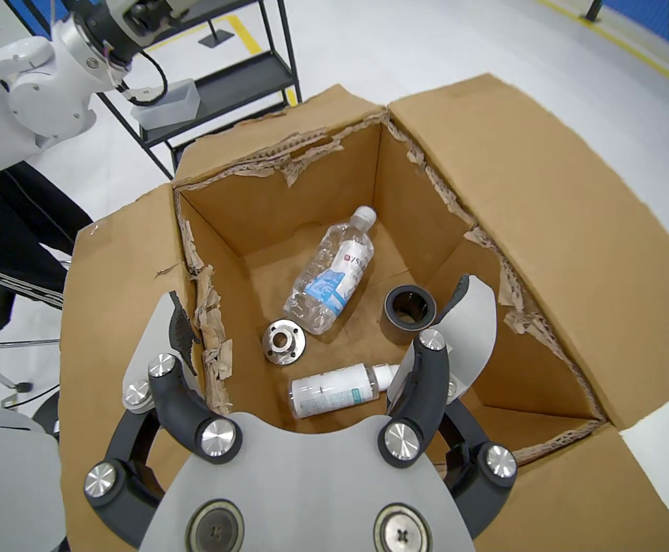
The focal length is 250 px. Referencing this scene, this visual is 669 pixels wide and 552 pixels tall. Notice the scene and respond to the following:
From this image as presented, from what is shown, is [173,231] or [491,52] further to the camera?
[491,52]

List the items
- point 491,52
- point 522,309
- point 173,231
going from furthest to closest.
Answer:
point 491,52 → point 173,231 → point 522,309

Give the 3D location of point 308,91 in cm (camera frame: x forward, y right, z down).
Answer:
(163.1, -3.0, -120.3)

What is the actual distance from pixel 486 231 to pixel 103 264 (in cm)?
33.7

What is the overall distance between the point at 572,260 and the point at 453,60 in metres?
2.102

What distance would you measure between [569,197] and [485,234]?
3.19 inches

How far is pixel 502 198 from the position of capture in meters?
0.188

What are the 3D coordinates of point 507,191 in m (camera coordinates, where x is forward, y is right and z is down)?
(0.190, 0.159, -0.065)

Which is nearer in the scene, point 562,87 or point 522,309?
point 522,309

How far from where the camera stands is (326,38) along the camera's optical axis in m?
1.837

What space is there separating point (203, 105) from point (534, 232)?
1.384 meters

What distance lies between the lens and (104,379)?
191mm

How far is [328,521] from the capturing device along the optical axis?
0.052 m

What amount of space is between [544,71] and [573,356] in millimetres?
2185

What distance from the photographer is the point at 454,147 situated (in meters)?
0.215

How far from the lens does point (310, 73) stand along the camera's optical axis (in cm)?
169.1

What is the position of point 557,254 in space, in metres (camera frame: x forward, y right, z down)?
(0.164, 0.177, -0.012)

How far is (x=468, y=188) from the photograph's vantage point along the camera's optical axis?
197 mm

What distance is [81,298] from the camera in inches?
8.90

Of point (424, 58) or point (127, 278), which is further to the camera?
point (424, 58)

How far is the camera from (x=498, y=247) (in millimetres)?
176

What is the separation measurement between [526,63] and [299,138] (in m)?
2.151

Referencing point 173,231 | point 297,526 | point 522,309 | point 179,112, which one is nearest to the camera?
point 297,526
